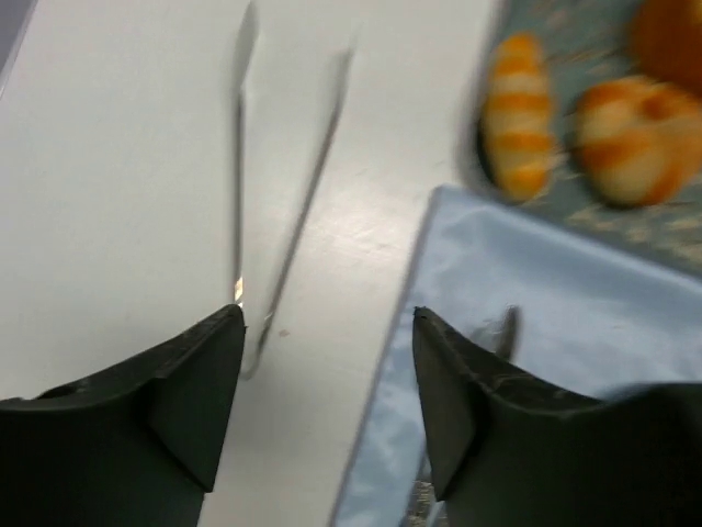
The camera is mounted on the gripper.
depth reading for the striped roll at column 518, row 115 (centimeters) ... 30.5
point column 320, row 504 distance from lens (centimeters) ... 32.2
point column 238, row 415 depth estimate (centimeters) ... 32.0
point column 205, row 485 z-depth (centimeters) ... 10.7
